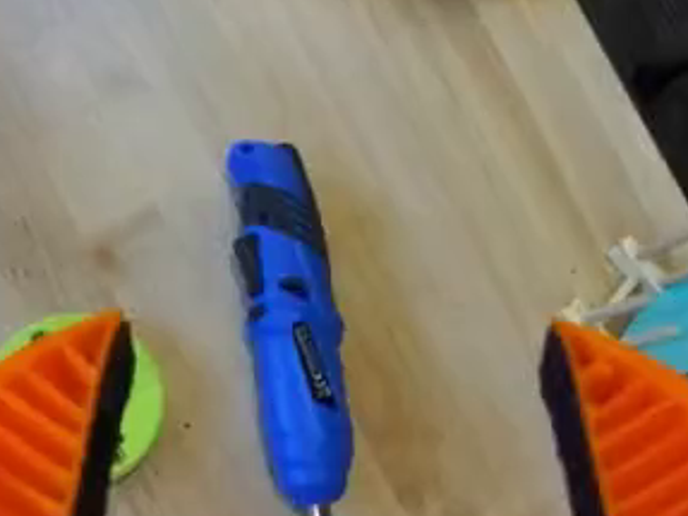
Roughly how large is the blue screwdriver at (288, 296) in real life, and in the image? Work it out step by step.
Real size ≈ 20.6 cm
Edges: (264, 142), (322, 510)
Size in pixels = √((322 − 264)² + (510 − 142)²) = 373 px
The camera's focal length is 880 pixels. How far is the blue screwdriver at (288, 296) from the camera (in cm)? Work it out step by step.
Depth = focal length × real size / size in pixels = 880 × 20.6 / 373 = 48.6 cm
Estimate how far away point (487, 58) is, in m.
0.608
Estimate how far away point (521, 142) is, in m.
0.602
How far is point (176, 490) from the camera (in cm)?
46.7
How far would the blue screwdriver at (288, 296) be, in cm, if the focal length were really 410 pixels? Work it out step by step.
Depth = focal length × real size / size in pixels = 410 × 20.6 / 373 = 22.6 cm
